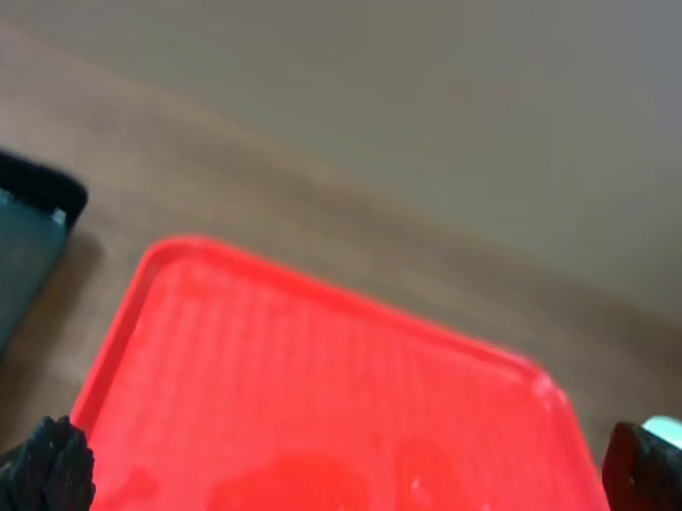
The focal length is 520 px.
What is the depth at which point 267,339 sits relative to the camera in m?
0.387

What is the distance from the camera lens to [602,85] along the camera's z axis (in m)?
0.569

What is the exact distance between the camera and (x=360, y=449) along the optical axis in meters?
0.354

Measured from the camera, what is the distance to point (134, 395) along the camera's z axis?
30.8cm

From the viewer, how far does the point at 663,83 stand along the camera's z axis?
1.861 ft

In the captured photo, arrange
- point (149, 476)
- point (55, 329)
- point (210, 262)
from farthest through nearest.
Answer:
point (210, 262), point (55, 329), point (149, 476)

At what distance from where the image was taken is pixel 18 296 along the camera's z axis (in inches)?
12.45

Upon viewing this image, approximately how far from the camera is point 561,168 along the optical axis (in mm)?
635

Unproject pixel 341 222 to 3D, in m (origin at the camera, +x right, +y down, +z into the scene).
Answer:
(0.000, -0.035, 0.558)

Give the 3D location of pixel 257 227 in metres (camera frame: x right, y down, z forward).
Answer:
(-0.077, -0.026, 0.483)

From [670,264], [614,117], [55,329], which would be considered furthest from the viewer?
[670,264]

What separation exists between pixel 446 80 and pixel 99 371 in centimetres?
45.1

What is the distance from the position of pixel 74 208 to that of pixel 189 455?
0.189m

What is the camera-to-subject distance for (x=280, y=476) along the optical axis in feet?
1.028

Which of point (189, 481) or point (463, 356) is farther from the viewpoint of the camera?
point (463, 356)

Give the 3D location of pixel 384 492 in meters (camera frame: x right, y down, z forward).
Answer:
(0.029, 0.157, 0.338)

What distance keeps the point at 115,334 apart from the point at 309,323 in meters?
0.152

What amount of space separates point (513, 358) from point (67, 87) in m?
0.504

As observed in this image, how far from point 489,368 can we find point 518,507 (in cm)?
13.5

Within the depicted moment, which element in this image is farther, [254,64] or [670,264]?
[670,264]

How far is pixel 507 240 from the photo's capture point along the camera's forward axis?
0.707 metres

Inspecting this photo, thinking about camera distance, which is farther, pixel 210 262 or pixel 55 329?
pixel 210 262

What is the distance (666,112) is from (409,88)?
29.9 centimetres
